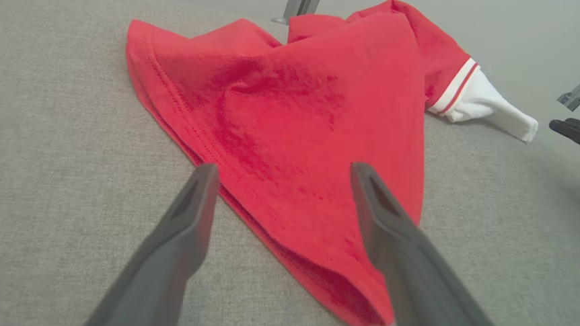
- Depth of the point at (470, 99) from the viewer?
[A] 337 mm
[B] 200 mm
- A
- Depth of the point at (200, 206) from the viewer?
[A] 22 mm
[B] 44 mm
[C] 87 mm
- C
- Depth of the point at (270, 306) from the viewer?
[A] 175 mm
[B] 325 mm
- A
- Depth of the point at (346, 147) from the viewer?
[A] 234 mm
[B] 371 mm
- A
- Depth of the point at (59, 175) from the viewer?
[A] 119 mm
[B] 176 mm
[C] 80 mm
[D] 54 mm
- B
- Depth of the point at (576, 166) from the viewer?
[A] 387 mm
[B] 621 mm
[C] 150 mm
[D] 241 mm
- A
